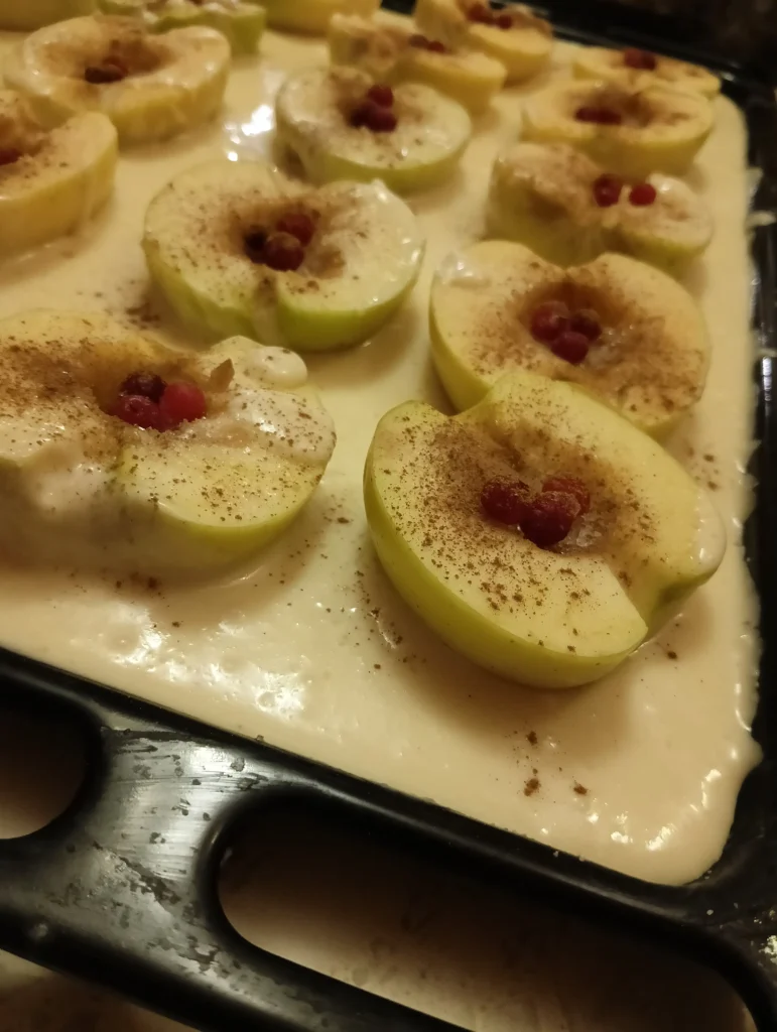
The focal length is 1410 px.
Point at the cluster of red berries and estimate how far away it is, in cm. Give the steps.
Location: (537, 508)
Edges: (480, 503), (588, 510)
Span in pixels = √((588 − 480)² + (510 − 503)²) = 108 px
Actual span ≈ 2.1 cm
Depth = focal length × actual span ÷ span in pixels = 1410 × 2.1 ÷ 108 = 27.4 cm
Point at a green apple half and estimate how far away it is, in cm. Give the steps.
Location: (507, 567)
Edges: (368, 469), (695, 587)
Span in pixels = √((695 − 368)² + (587 − 469)²) = 348 px
Actual span ≈ 6.9 cm
Depth = focal length × actual span ÷ span in pixels = 1410 × 6.9 ÷ 348 = 28.0 cm
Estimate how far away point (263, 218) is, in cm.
34.0
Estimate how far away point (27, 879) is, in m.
0.23
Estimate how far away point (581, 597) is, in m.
0.27
